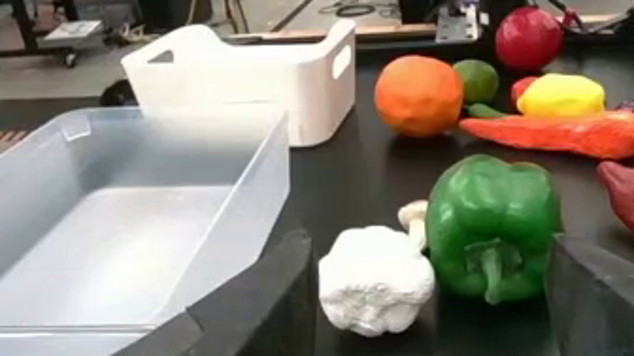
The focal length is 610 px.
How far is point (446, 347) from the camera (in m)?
0.313
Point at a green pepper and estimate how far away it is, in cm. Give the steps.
Pixel: (493, 225)
Endpoints: (481, 294), (504, 163)
Apparent size = sqrt((504 - 481)^2 + (294 - 163)^2) = 133 px
Physical size: about 7.1 cm
Depth = focal length * physical size / apparent size = 610 * 7.1 / 133 = 32.6 cm
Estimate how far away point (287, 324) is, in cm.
8.3
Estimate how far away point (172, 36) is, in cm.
63.5
